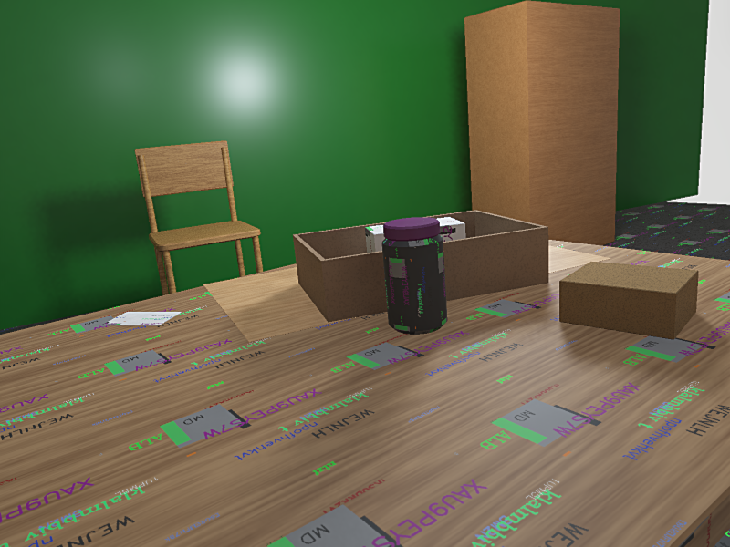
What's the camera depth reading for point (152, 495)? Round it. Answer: 37 centimeters.
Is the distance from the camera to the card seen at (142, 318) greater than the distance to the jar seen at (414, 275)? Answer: Yes.
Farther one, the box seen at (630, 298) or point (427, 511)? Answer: The box seen at (630, 298).
